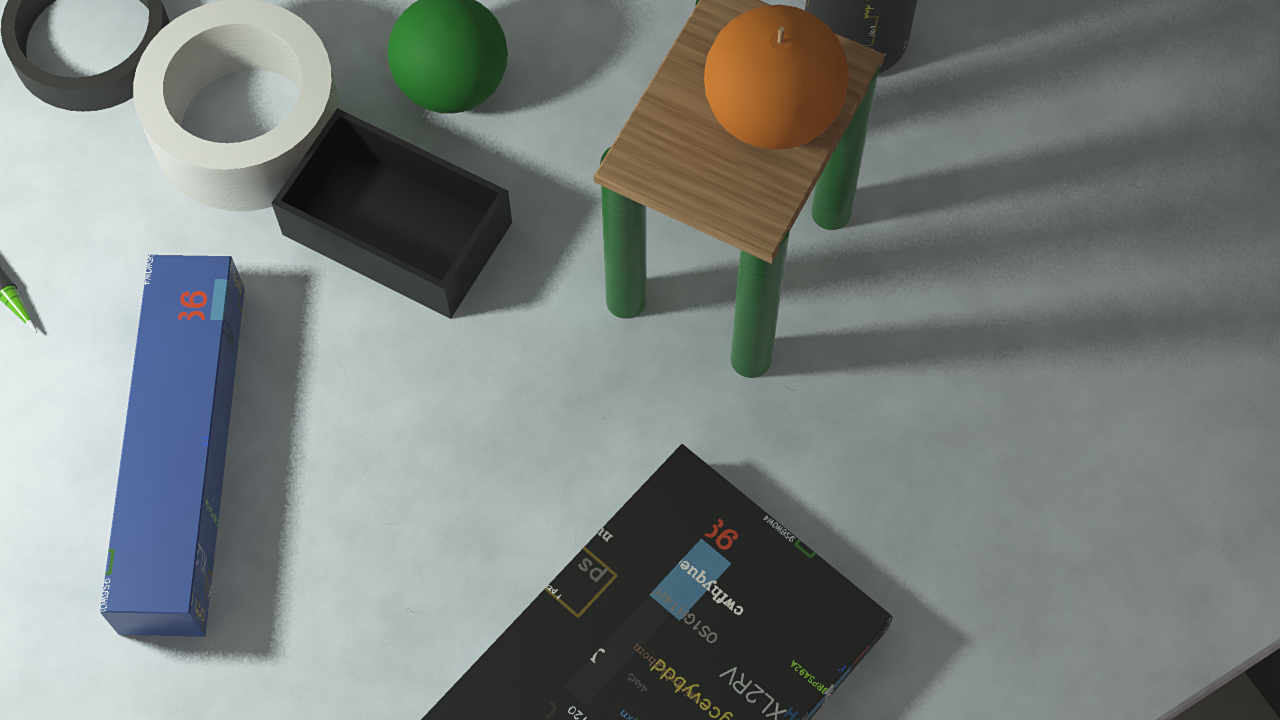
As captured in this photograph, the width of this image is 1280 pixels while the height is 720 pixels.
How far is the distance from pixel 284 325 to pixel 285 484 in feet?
0.303

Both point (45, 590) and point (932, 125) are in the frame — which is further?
point (932, 125)

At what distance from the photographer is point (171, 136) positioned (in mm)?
1111

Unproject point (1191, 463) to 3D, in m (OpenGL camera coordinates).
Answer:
(0.290, -0.055, -1.085)

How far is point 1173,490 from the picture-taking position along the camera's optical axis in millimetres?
1079

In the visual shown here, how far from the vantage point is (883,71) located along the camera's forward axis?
1.175 metres

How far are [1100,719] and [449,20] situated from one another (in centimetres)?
50.2

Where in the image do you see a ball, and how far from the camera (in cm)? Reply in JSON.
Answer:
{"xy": [447, 54], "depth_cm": 111.6}

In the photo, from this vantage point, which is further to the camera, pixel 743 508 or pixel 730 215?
pixel 743 508

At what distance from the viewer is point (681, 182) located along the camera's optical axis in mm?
980

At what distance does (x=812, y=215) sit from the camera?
3.749ft

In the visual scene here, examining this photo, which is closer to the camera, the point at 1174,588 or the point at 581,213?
the point at 1174,588

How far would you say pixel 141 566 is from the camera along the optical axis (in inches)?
40.20

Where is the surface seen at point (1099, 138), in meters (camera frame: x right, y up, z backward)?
(0.260, 0.125, -1.164)

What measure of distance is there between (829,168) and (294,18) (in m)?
0.310

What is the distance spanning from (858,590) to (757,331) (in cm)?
14.0

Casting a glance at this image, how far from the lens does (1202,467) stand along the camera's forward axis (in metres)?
1.084

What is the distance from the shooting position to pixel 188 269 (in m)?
1.087
